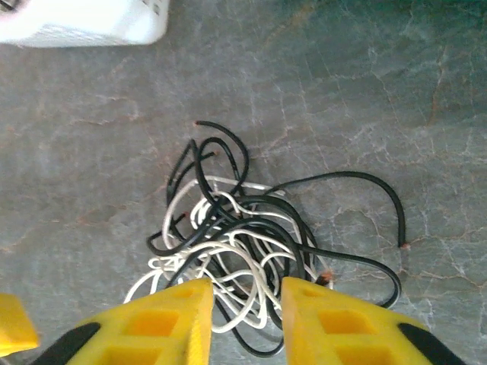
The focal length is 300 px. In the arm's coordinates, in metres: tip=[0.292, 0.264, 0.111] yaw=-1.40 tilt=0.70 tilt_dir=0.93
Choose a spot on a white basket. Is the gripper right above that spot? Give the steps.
White basket: pixel (41, 23)
Going straight down, the gripper lands at: (323, 247)
Gap right in the picture ≈ -0.108 m
Gap up in the picture ≈ 0.113 m
Picture right, in the arm's axes = (cos(yaw), sin(yaw)) = (cos(-1.40), sin(-1.40)) = (0.170, -0.985)
Picture up, in the arm's axes = (-sin(yaw), cos(yaw)) = (0.985, 0.170)
Move = gap right * picture right + gap up * picture up = -0.108 * (0.170, -0.985) + 0.113 * (0.985, 0.170) = (0.093, 0.126) m
Goal = tip + move = (0.292, 0.264) + (0.093, 0.126) = (0.385, 0.390) m
Distance to move = sqrt(0.093^2 + 0.126^2) = 0.157 m
Lined up (within 0.02 m)? 0.157 >= 0.02, so no
